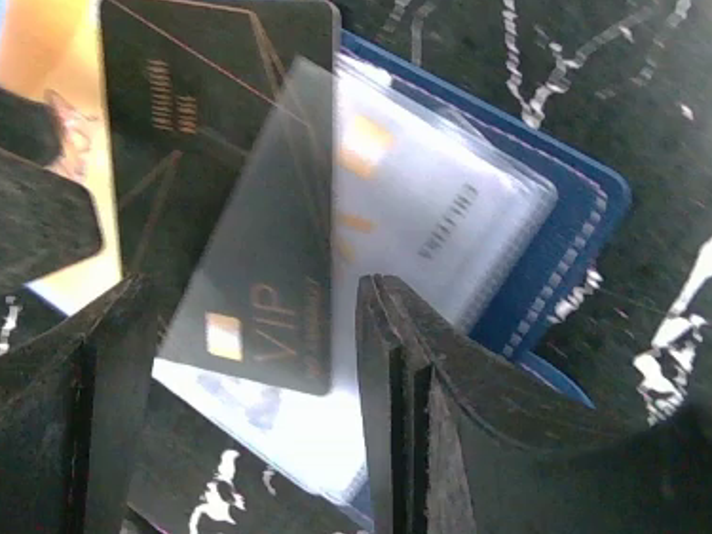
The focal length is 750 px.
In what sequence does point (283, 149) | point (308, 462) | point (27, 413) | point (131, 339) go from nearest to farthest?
point (27, 413), point (131, 339), point (283, 149), point (308, 462)

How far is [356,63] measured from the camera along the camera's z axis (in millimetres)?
140

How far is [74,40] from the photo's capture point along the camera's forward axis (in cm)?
15.7

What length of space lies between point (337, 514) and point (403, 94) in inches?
4.29

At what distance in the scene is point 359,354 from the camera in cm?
14.7

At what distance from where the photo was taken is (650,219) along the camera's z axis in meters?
0.138

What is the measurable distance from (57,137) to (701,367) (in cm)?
14.4

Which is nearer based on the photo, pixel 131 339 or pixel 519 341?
pixel 131 339

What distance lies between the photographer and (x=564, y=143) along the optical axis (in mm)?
138

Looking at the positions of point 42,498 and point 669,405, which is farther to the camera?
point 669,405

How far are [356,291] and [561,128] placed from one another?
51 millimetres

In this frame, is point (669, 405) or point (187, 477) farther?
point (187, 477)

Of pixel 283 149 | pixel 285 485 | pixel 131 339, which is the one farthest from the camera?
pixel 285 485

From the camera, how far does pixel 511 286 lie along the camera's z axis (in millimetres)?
150

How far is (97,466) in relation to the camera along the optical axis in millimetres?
101

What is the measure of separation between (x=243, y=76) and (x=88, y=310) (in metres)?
0.056

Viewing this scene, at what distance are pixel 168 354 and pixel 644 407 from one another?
105mm

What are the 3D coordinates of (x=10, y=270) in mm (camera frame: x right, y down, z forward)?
(-56, 1, 118)

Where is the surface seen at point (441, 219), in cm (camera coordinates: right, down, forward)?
(1.6, -0.9, 14.2)

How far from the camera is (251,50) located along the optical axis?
142 mm

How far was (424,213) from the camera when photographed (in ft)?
0.468

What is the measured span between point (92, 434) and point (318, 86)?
7.6 centimetres

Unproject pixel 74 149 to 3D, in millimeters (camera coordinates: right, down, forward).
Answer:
(-65, -27, 167)
